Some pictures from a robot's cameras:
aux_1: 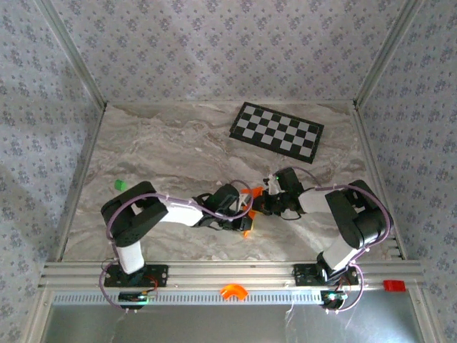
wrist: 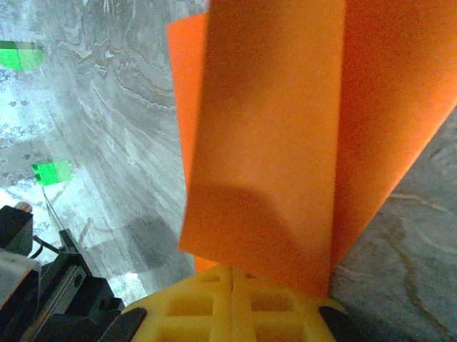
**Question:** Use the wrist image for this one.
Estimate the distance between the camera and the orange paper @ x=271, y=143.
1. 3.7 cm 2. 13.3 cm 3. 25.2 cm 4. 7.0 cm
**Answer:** 4. 7.0 cm

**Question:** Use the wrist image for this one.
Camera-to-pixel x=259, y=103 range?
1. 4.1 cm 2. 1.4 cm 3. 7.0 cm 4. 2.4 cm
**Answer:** 3. 7.0 cm

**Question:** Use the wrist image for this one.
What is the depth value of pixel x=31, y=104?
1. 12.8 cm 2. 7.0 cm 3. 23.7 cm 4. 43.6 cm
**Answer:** 4. 43.6 cm

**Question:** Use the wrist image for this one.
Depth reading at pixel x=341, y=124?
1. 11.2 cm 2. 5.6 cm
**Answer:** 2. 5.6 cm

